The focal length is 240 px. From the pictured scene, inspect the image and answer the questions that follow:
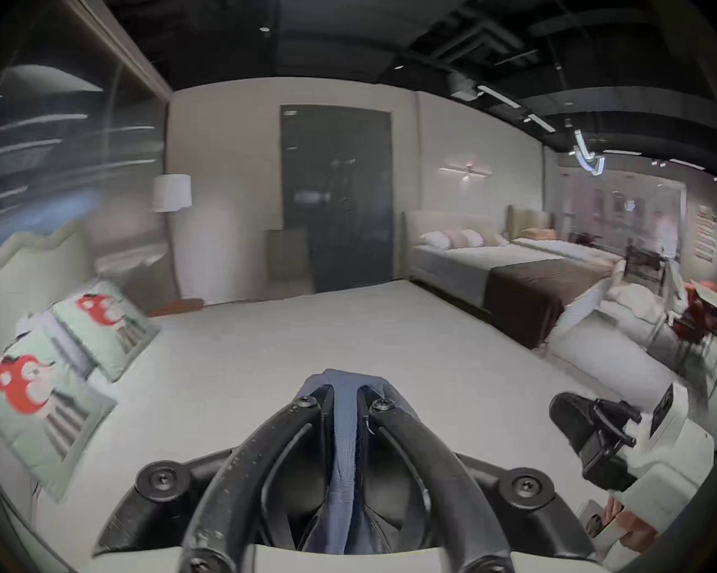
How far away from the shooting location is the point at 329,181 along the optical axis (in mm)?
2660

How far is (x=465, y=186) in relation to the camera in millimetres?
3313

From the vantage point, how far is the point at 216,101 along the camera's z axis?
1.87 meters

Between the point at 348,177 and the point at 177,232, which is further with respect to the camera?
the point at 348,177

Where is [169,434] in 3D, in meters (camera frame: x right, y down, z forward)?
(-0.465, 0.366, 0.381)

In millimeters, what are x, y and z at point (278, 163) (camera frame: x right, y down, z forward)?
(-907, -1408, 2383)

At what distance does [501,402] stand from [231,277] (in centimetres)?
274.7

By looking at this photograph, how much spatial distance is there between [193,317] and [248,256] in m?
1.63

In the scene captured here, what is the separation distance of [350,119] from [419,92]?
1.23 meters

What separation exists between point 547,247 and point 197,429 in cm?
460.3

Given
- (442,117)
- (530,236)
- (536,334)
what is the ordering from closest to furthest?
(536,334) < (442,117) < (530,236)

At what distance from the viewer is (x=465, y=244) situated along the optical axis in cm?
282.8

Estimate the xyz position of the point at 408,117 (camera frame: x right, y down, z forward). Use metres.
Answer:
(0.714, -2.361, 2.732)

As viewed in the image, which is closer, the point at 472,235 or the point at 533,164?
the point at 472,235

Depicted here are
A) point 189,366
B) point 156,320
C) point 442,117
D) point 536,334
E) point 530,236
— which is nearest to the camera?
point 189,366

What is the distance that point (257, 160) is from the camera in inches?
89.94

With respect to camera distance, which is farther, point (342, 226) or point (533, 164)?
point (533, 164)

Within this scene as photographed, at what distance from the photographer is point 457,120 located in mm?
2951

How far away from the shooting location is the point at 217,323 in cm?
98.2

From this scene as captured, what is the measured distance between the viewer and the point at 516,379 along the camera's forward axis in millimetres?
574

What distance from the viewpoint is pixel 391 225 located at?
3.12 m

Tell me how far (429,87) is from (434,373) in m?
3.95

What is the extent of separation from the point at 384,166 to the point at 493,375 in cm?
288.8
